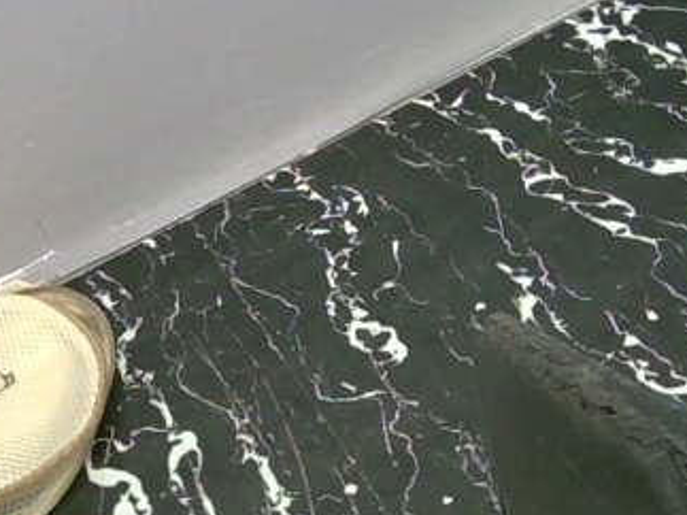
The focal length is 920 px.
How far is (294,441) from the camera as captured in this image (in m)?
0.50

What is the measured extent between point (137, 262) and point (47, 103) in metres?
0.13

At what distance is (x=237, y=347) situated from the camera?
0.56m

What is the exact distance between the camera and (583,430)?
4.37 inches

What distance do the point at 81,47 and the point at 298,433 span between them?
0.921 ft

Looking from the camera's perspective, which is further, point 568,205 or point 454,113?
point 454,113

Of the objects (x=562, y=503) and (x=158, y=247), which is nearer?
(x=562, y=503)

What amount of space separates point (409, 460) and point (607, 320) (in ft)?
0.44

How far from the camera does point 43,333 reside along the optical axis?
0.56m

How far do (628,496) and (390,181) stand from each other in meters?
0.54

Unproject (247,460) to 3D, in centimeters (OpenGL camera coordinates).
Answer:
(-5.3, -11.0, -50.0)

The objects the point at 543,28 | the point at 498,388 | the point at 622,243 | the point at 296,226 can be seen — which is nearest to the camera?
the point at 498,388

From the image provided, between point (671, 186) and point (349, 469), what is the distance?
0.872 feet

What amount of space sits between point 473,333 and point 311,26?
0.836 feet

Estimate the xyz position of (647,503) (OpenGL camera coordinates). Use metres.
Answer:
(0.029, -0.024, -0.096)

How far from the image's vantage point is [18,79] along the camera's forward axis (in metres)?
0.56

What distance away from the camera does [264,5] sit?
0.62 meters

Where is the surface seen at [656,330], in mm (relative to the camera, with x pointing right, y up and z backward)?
(162, -38, -515)

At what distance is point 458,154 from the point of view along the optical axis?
25.30 inches

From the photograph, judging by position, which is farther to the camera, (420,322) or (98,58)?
(98,58)

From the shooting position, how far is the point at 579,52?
2.282ft

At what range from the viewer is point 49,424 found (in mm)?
515

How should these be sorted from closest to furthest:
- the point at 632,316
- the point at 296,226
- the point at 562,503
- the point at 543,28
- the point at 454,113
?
the point at 562,503
the point at 632,316
the point at 296,226
the point at 454,113
the point at 543,28
